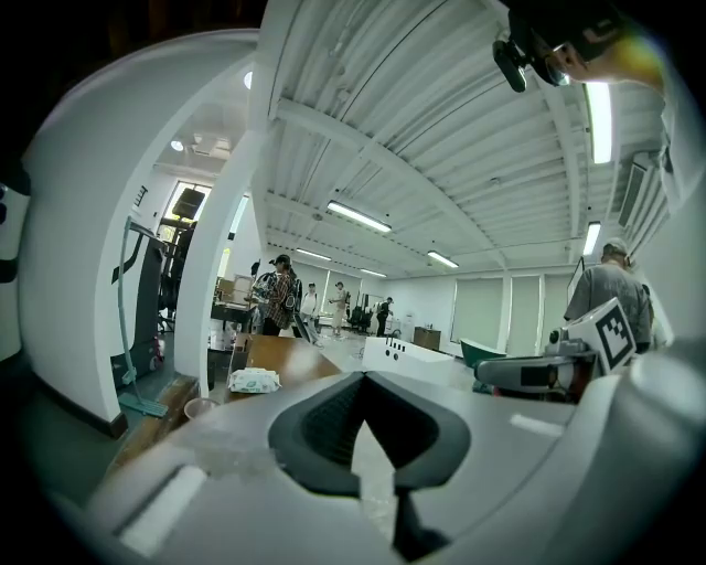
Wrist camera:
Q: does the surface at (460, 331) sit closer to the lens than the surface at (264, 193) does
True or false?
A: False
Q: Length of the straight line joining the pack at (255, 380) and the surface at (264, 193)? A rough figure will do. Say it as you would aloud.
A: Three hundred five centimetres
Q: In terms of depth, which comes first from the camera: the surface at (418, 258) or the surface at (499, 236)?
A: The surface at (499, 236)
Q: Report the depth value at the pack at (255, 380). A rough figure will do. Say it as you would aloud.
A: Fifty-two centimetres
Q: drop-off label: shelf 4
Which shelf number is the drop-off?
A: shelf 4
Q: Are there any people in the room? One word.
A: Yes
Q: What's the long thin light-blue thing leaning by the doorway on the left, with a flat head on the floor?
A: a mop
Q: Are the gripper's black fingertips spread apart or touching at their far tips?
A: The far tips are touching.
